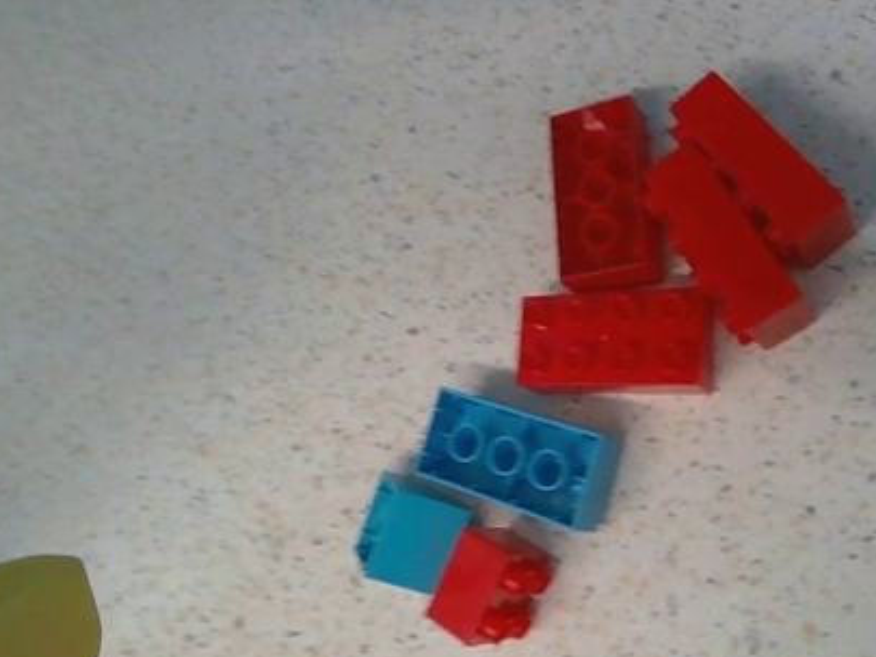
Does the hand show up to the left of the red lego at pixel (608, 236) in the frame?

Yep.

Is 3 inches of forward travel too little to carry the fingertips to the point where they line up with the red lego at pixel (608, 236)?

Yep.

